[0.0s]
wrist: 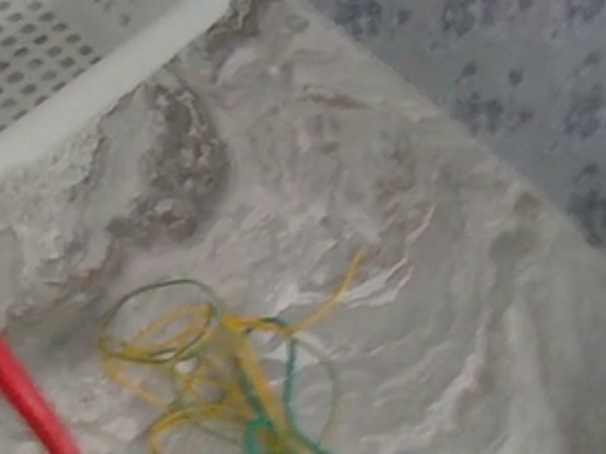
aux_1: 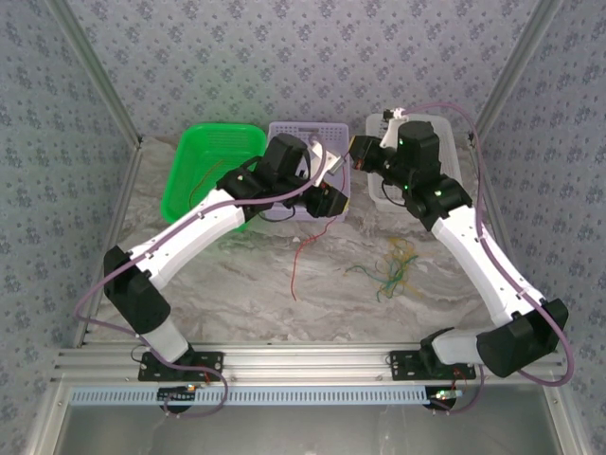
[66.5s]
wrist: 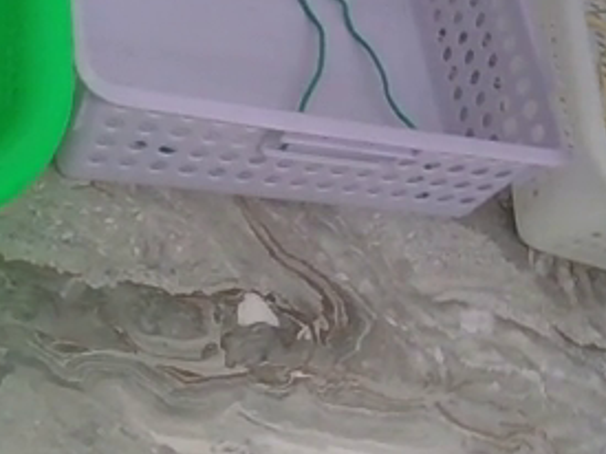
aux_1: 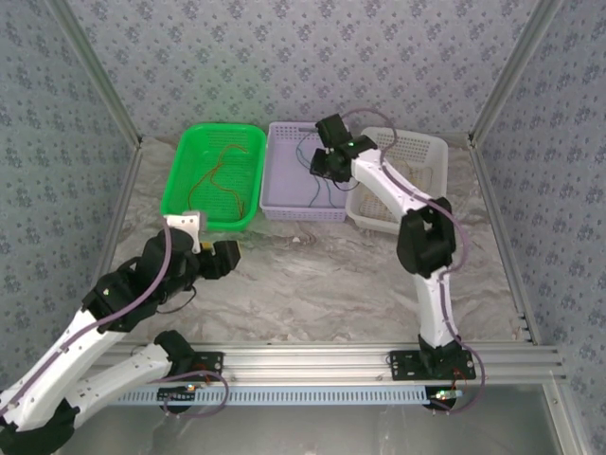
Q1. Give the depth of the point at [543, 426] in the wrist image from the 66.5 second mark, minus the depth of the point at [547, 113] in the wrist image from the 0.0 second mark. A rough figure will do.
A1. -19cm

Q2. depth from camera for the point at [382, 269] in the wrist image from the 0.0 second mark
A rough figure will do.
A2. 51cm

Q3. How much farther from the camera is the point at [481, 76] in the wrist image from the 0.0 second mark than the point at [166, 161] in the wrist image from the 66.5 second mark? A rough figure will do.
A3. 26cm

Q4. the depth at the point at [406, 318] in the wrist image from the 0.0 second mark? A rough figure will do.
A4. 50cm

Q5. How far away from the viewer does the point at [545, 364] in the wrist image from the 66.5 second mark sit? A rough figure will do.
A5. 49cm

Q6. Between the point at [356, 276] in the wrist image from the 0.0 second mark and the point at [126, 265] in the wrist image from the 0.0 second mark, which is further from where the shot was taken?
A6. the point at [356, 276] in the wrist image from the 0.0 second mark

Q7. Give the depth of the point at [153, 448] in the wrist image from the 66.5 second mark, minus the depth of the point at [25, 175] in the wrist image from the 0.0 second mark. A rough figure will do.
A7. -7cm

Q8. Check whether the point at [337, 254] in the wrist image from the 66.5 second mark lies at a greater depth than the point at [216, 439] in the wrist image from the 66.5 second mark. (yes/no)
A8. yes

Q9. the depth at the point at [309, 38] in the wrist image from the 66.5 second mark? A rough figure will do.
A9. 53cm

